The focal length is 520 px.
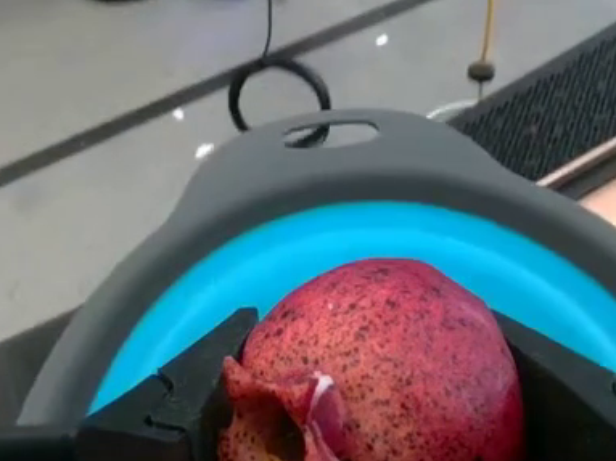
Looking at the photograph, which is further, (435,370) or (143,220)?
(143,220)

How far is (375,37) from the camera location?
1.78m

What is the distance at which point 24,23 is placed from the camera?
1902 mm

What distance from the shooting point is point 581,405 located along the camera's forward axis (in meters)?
0.07

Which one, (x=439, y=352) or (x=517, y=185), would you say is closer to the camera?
(x=439, y=352)

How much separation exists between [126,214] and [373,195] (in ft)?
4.52

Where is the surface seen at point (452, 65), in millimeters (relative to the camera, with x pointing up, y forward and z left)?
(544, 1701, -476)

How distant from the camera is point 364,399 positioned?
6.9 cm

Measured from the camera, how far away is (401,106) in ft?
5.29

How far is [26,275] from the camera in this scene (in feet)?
4.48

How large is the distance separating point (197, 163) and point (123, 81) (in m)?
0.45

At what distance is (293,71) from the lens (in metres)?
1.50

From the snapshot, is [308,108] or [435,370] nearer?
[435,370]

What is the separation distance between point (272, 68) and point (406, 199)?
1.50m

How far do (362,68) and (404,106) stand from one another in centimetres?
21.5

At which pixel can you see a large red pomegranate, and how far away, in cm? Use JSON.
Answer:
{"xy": [383, 384], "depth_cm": 7.0}

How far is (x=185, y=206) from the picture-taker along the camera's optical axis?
16.6cm

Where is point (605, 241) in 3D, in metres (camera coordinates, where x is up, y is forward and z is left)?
(-0.003, 0.154, -0.090)
